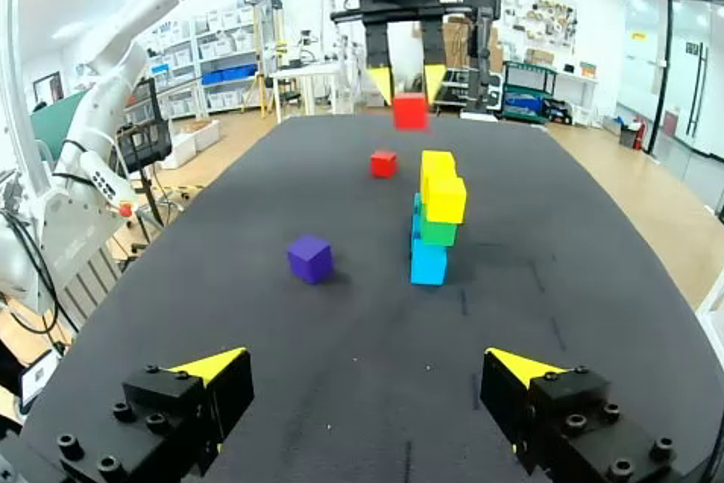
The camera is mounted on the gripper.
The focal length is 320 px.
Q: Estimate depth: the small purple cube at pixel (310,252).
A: Roughly 28.4 cm.
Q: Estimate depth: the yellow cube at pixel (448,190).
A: Roughly 25.4 cm.
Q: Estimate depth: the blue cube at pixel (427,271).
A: Roughly 28.7 cm.
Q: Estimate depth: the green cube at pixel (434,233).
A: Roughly 27.2 cm.
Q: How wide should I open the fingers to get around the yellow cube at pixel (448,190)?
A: Close to 3.0 cm.
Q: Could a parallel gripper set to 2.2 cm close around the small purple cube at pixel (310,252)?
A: Nope
